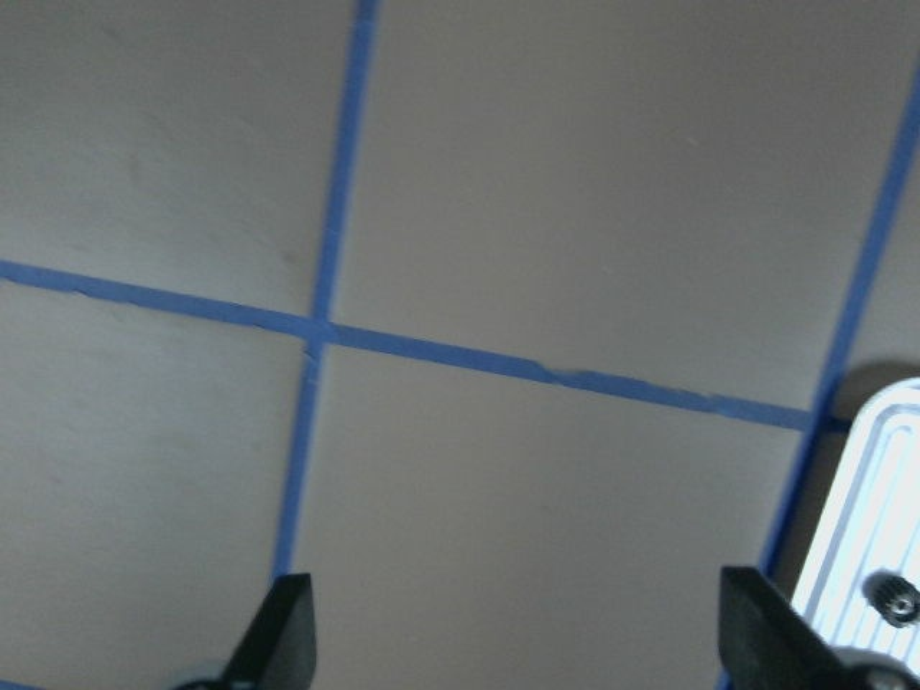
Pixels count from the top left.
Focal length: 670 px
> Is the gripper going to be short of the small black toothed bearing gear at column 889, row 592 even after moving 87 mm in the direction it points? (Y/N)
Y
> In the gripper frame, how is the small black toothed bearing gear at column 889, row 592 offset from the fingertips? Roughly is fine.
0.20 m right, 0.08 m down and 0.16 m forward
